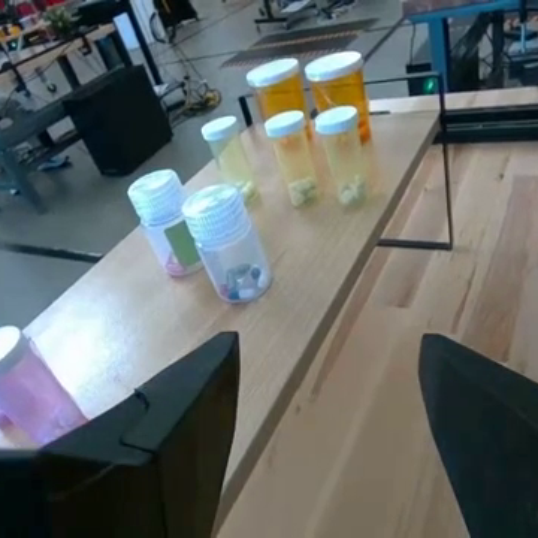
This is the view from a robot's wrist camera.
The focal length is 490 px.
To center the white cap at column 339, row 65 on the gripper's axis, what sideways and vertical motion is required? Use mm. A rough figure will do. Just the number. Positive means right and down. (23, -79)
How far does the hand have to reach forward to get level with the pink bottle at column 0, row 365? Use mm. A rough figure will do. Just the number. 65
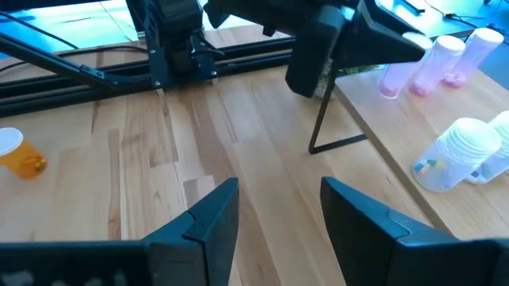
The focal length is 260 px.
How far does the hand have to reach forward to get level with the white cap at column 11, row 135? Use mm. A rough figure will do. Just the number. 224
